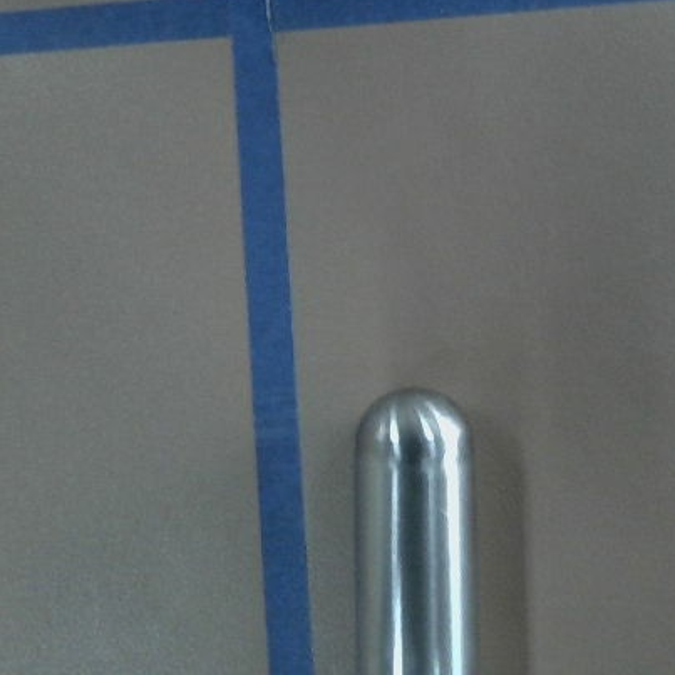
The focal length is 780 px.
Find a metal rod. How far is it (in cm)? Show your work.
Pixel: (414, 439)
Endpoints: (357, 531), (471, 531)
Size in pixels = 471 - 357 = 114 px
Physical size ≈ 2.4 cm
Depth = focal length × physical size / size in pixels = 780 × 2.4 / 114 = 16.4 cm
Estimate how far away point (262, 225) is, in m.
0.170
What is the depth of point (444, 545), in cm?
15.6
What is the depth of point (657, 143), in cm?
16.6
